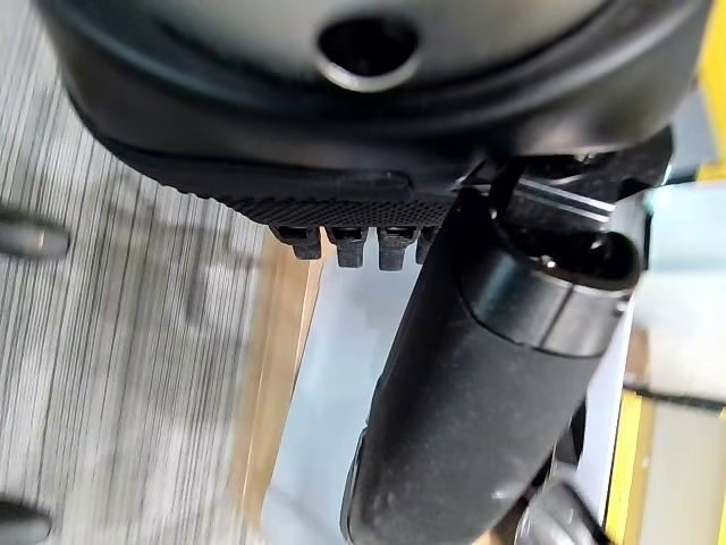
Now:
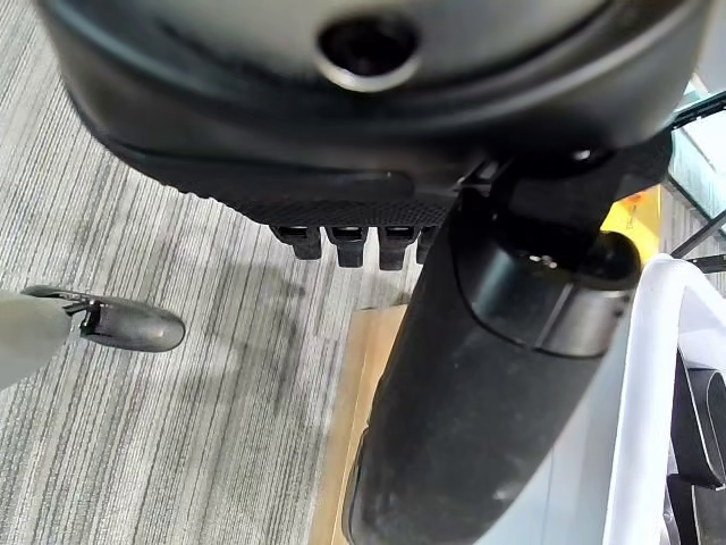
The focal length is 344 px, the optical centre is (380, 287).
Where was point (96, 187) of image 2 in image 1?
out of view
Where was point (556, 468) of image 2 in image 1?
hidden
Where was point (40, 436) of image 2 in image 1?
out of view
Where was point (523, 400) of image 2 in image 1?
on the gripper
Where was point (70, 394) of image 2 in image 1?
out of view
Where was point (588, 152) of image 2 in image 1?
on the gripper
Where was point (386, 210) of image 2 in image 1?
on the gripper
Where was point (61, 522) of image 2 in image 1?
out of view
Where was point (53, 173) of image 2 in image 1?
out of view
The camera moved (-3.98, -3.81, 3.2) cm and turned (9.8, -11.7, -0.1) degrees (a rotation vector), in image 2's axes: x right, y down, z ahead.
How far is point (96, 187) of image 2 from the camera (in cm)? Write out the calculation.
Match in image 1: out of view, so can't triangulate
Estimated depth: about 48.3 cm
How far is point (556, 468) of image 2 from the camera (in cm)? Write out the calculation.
Match in image 1: hidden, so can't triangulate
Estimated depth: about 27.4 cm
